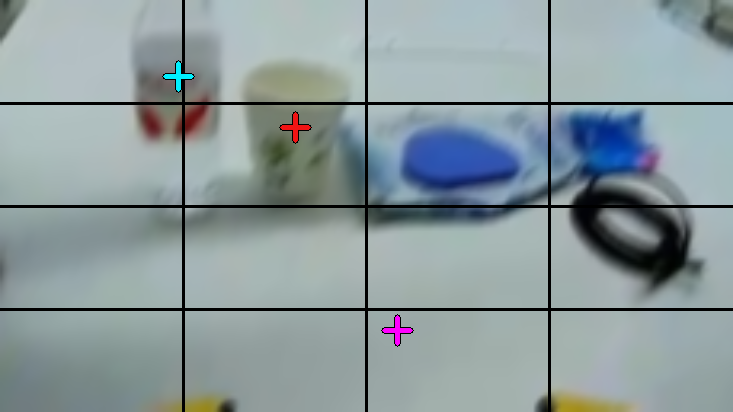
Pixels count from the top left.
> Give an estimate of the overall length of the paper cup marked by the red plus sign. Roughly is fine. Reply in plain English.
I'd guess 10 cm.
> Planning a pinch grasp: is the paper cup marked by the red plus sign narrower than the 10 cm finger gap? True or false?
true
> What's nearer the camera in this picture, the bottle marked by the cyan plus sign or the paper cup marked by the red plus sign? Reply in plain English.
The nearer one is the bottle.
